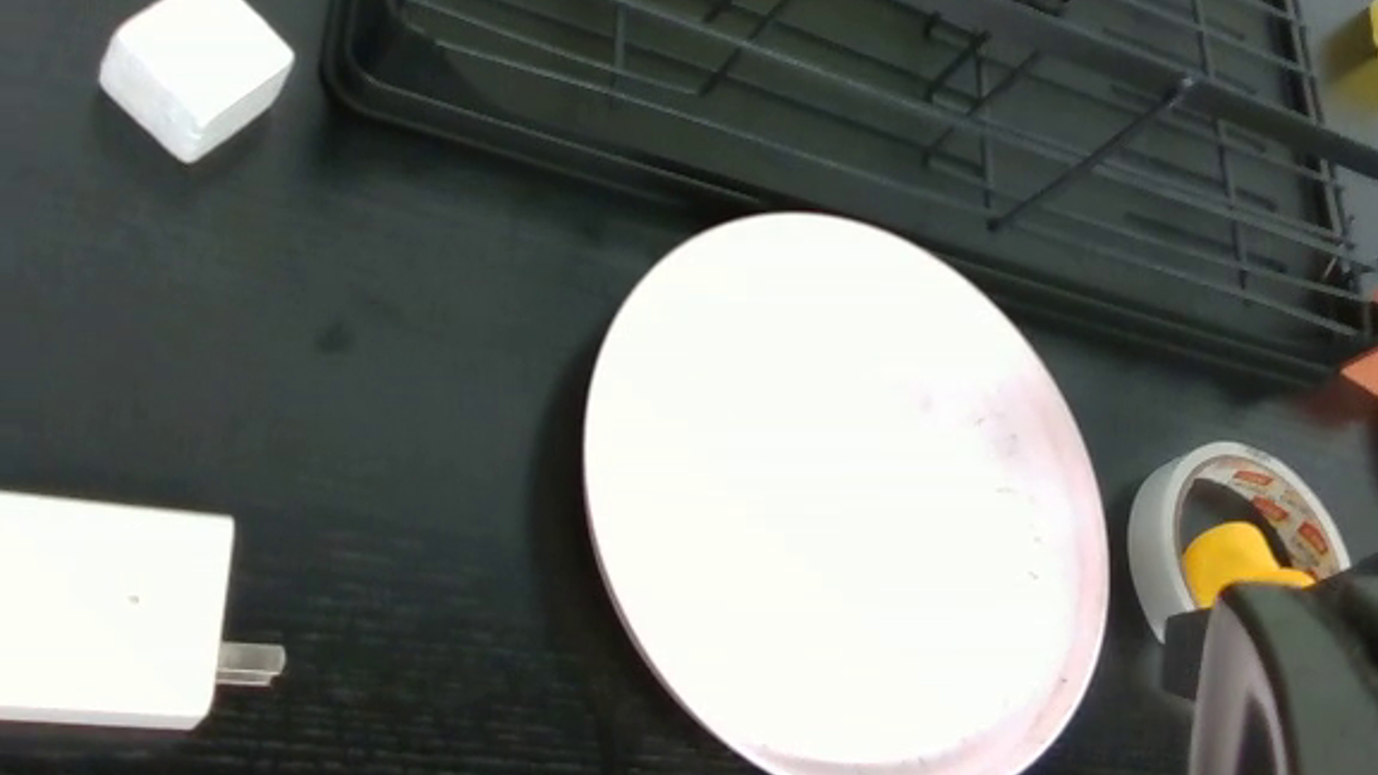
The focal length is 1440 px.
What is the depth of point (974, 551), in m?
0.495
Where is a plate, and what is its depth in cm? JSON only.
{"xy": [848, 529], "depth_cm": 47.4}
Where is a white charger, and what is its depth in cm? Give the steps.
Position in the image: (113, 589)
Opposite edges: (135, 725), (145, 510)
Size in the image = sqrt((145 - 135)**2 + (725 - 510)**2) = 215 px
True size ~ 5.0 cm
Depth = focal length * true size / size in the image = 1440 * 5.0 / 215 = 33.5 cm
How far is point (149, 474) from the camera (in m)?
0.380
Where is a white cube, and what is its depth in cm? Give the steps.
Position in the image: (194, 65)
Opposite edges: (139, 122), (251, 10)
Size in the image = sqrt((251 - 139)**2 + (122 - 10)**2) = 158 px
True size ~ 4.5 cm
Depth = focal length * true size / size in the image = 1440 * 4.5 / 158 = 41.0 cm
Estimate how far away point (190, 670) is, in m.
0.339
